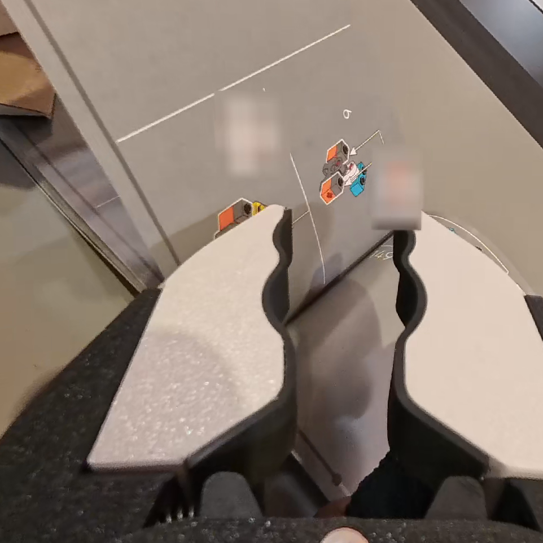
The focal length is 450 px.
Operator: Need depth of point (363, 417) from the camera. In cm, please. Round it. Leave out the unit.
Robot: 18
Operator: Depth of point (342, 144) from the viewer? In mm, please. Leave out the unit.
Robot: 173
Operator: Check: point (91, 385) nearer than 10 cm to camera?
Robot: yes
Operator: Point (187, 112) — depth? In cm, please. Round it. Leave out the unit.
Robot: 13
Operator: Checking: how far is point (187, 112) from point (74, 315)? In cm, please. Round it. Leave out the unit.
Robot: 10
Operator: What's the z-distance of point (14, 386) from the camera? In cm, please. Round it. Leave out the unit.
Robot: 18
